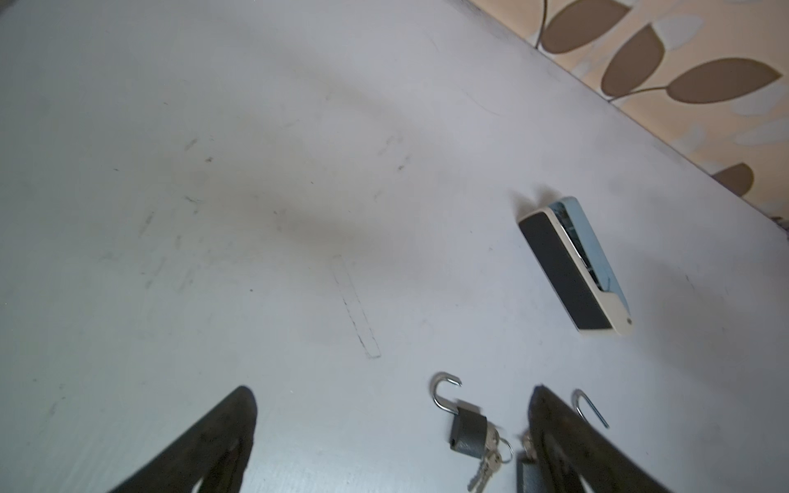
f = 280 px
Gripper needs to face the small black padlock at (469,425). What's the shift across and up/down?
Right: 2.7 inches; down: 5.9 inches
